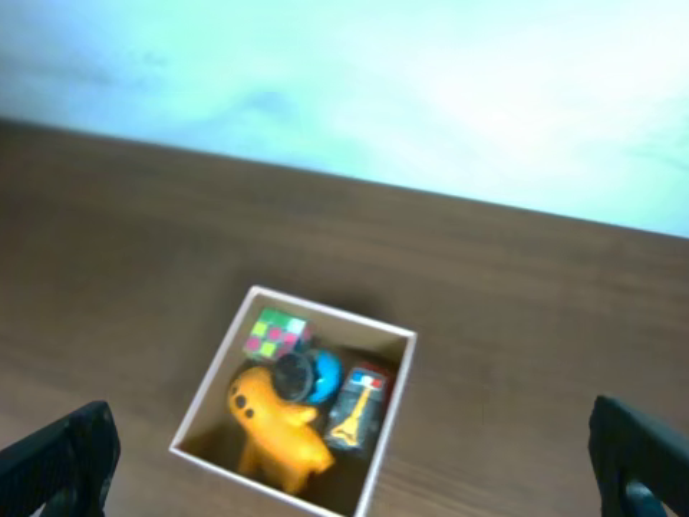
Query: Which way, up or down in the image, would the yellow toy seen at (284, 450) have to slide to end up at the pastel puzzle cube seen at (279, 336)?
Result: up
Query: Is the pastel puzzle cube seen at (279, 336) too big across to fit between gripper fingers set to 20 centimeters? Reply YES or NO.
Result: NO
